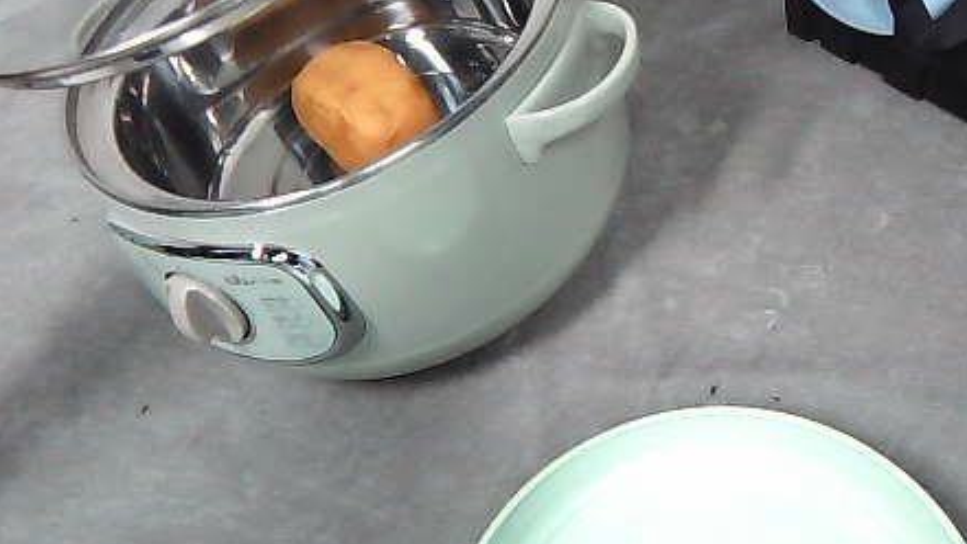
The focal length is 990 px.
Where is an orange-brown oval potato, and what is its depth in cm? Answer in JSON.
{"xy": [362, 106], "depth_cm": 46.1}
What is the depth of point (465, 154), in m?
0.384
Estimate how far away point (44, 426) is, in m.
0.537
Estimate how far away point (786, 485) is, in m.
0.398
